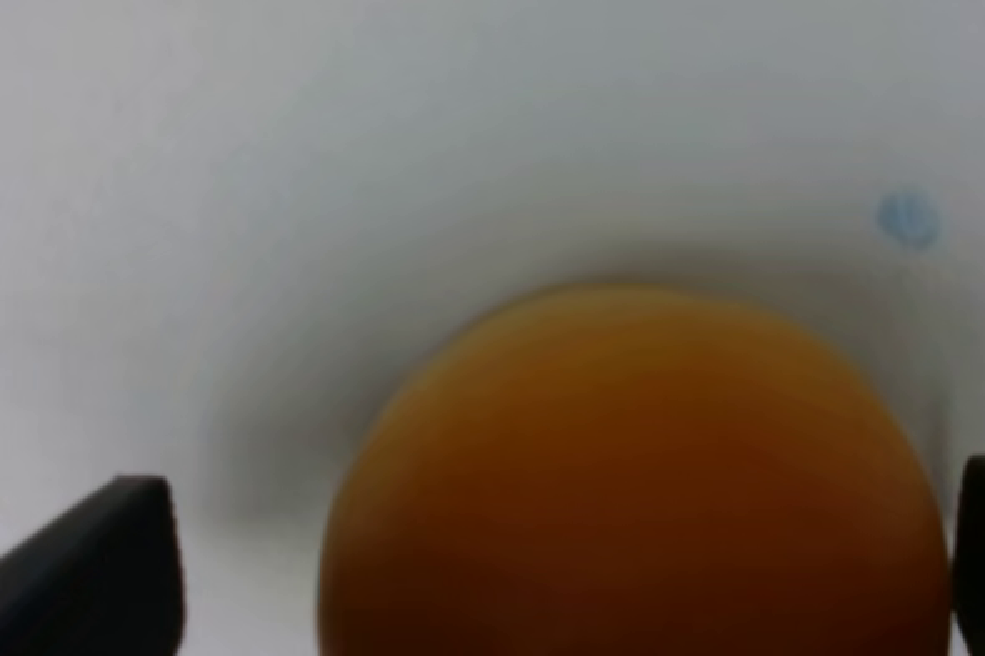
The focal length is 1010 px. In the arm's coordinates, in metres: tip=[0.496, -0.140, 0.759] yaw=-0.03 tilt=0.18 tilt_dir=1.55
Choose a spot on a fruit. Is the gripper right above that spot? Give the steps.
Fruit: pixel (635, 473)
Going straight down, the gripper lands at: (558, 510)
Offset right in the picture ≈ 0.008 m
Offset up in the picture ≈ 0.010 m
Picture right, in the arm's axes = (cos(yaw), sin(yaw)) = (cos(-0.03), sin(-0.03)) = (1.000, -0.030)
Picture up, in the arm's axes = (-sin(yaw), cos(yaw)) = (0.030, 1.000)
Move = offset right · picture right + offset up · picture up = 0.008 · (1.000, -0.030) + 0.010 · (0.030, 1.000) = (0.008, 0.010) m
Target = tip + move = (0.496, -0.140) + (0.008, 0.010) = (0.504, -0.130) m
Length of the move = √(0.008² + 0.010²) = 0.013 m
Lined up (within 0.02 m)? 0.013 < 0.02, so yes
